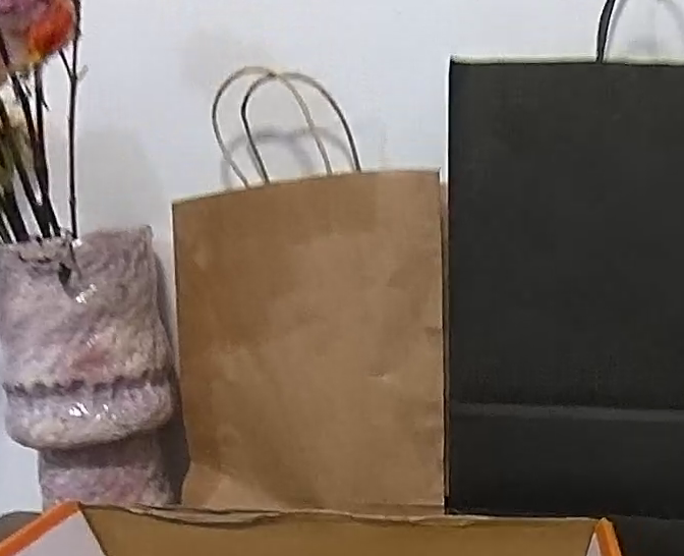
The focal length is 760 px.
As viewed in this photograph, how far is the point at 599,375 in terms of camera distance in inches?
15.49

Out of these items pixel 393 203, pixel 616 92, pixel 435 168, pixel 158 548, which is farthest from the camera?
pixel 435 168

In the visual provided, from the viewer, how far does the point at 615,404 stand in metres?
0.390

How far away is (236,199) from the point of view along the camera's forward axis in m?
0.526

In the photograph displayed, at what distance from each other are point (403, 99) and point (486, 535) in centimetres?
30.5

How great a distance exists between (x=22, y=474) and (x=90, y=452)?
0.700 feet

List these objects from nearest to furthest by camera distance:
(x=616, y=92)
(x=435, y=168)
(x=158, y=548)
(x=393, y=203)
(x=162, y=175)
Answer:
(x=616, y=92) → (x=158, y=548) → (x=393, y=203) → (x=435, y=168) → (x=162, y=175)

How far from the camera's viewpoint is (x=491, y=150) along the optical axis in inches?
16.27

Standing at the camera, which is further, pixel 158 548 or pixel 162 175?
pixel 162 175

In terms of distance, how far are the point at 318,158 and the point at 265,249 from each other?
0.088 meters

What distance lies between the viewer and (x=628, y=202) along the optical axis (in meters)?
0.389

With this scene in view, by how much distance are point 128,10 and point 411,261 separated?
13.09 inches

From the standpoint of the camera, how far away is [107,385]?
1.635 feet

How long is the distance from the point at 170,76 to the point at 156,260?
149 mm

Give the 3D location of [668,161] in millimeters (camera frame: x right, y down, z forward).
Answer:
(172, -70, 381)

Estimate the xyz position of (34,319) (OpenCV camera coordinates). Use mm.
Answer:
(-209, 19, 487)

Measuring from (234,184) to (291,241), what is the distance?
0.100 meters

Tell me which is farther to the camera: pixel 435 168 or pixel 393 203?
pixel 435 168

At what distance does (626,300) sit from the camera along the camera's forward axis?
0.389 m

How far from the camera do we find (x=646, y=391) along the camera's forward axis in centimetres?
38.5

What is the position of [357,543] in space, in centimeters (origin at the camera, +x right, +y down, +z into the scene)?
(0.8, 14.7, 40.2)

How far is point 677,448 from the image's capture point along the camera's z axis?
1.239 ft

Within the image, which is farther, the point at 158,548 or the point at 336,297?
the point at 336,297
